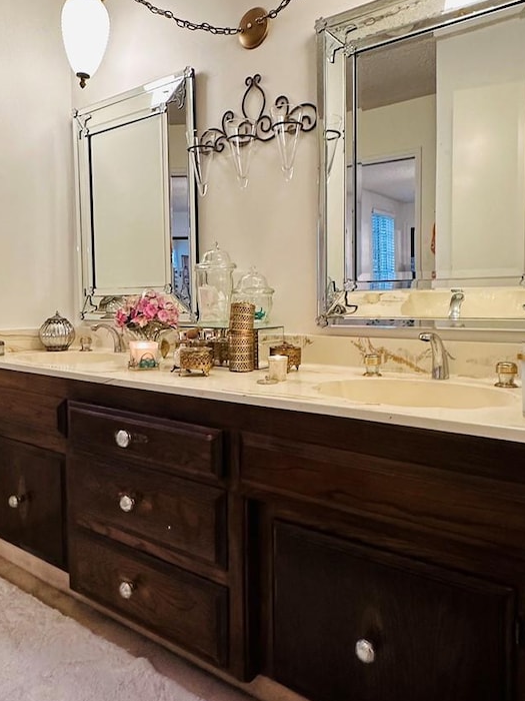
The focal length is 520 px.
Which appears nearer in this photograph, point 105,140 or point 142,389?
point 142,389

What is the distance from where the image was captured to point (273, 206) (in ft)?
5.62

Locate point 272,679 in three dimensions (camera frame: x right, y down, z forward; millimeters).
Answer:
(22, 748, 1214)

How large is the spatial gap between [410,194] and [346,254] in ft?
0.82

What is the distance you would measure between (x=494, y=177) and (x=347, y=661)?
1.17m

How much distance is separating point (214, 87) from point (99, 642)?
6.03 feet

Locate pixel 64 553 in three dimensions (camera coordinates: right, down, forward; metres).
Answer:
(-0.63, 0.65, 1.67)

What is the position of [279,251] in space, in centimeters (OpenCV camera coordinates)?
(6, -33, 171)

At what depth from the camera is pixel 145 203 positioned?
2.04 meters

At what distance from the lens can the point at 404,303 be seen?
4.86 ft

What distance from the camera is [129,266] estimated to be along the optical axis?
2127mm

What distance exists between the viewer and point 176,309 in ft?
5.61

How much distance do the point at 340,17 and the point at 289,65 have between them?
209 millimetres

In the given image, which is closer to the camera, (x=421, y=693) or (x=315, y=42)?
(x=421, y=693)

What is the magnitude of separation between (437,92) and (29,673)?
6.22 ft

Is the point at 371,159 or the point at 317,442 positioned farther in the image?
the point at 371,159

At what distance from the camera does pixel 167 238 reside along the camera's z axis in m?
1.99

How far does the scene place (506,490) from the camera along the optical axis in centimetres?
84

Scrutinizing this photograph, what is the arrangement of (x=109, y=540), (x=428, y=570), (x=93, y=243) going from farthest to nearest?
(x=93, y=243), (x=109, y=540), (x=428, y=570)

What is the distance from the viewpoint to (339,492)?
1.03 meters

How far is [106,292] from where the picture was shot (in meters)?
2.22

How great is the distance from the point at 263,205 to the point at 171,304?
1.51ft

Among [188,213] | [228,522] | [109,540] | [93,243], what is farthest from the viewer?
[93,243]
